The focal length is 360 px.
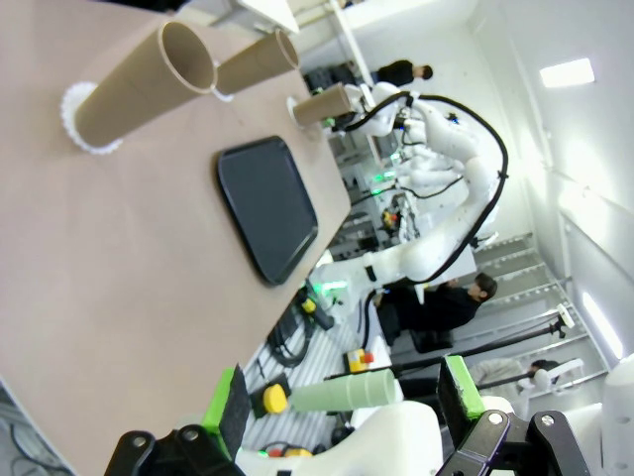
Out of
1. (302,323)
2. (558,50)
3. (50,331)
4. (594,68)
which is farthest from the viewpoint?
(558,50)

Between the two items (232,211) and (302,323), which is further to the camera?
(302,323)

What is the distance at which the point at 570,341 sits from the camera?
298.5 cm

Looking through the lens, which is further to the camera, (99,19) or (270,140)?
(270,140)

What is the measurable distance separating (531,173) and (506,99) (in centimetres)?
101.8

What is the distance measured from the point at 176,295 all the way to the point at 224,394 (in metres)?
0.346

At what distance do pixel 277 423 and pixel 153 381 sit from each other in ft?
1.655

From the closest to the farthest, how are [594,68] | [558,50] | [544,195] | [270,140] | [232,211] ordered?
[232,211]
[270,140]
[594,68]
[558,50]
[544,195]

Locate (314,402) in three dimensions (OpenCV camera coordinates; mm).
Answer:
(-11, 389, 826)

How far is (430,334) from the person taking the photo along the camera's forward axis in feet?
10.731

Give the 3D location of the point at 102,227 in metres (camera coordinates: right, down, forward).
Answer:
(-0.235, -0.016, 0.344)

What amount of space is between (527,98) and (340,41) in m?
2.263

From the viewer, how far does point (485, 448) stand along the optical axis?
0.070 meters

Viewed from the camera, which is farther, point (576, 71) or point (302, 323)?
point (576, 71)

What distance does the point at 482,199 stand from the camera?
3.233ft

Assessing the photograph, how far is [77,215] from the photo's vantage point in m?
0.316

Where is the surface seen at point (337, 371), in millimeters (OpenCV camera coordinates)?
(61, 429, 1153)

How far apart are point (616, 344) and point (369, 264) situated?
3.051 metres

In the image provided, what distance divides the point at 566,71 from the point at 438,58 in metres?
2.352

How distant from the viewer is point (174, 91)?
11.53 inches

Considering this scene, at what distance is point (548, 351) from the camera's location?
303.2 centimetres

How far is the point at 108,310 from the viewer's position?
0.325 m

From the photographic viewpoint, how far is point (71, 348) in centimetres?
27.2
